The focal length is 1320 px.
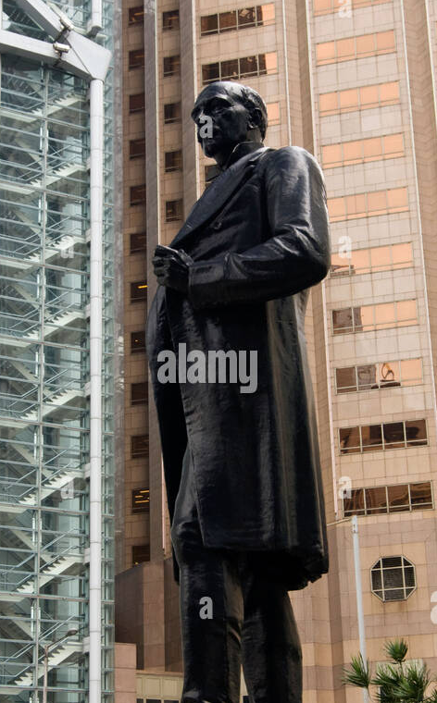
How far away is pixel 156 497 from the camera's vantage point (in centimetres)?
7200

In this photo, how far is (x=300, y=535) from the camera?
22.1ft

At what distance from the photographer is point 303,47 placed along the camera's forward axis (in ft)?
244

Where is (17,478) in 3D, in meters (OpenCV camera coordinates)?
(-7.43, 4.69, 48.31)

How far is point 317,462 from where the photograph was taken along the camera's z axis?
6973mm

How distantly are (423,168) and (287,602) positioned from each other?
65.3m

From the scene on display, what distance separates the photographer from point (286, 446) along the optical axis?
6.89 meters

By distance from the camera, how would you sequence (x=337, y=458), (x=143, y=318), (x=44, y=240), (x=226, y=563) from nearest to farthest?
1. (x=226, y=563)
2. (x=44, y=240)
3. (x=337, y=458)
4. (x=143, y=318)

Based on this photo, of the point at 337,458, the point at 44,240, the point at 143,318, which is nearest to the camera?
the point at 44,240

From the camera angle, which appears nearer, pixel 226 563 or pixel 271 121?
pixel 226 563

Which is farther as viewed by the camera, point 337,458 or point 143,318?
point 143,318

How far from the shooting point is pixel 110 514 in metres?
51.2

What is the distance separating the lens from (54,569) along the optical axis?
4789 cm

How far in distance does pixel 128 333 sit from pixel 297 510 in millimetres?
72468

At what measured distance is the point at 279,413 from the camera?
22.6ft

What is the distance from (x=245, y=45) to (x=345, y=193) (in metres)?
11.8

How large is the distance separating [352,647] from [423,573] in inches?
194

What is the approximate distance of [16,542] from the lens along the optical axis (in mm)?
47580

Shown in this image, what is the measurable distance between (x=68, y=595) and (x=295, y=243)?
43.0 m

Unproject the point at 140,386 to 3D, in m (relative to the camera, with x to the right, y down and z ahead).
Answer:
(-4.64, 2.06, 77.89)

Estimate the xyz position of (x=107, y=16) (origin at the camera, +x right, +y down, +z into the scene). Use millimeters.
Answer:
(-4936, -14939, 59364)

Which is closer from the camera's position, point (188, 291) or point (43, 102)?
point (188, 291)

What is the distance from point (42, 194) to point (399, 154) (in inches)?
971
